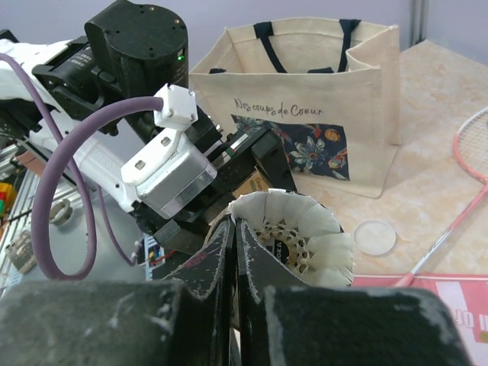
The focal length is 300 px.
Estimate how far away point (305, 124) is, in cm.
49.9
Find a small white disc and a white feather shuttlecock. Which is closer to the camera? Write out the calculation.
Small white disc: at (375, 236), depth ≈ 49.3 cm
White feather shuttlecock: at (292, 219), depth ≈ 16.4 cm
Compare the depths: 16.4 < 49.3
Closer to the camera: white feather shuttlecock
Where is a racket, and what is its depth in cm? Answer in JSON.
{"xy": [470, 144], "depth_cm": 53.9}
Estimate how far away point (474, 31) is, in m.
0.659
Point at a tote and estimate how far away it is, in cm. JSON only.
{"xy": [314, 79], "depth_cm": 40.5}
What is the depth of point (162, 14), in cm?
21.1
